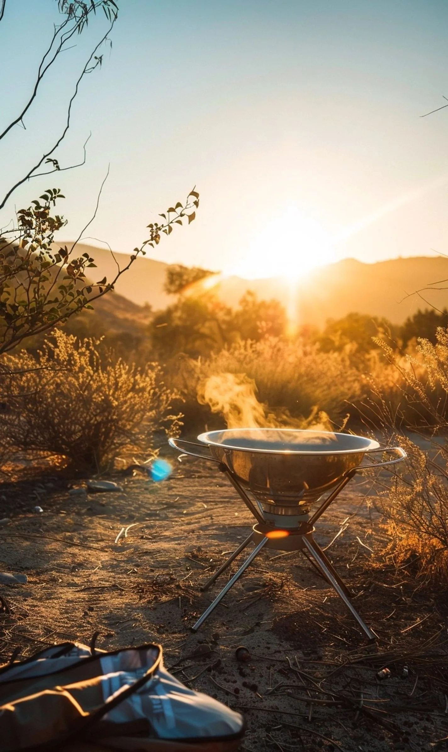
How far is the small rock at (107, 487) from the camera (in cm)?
598.2
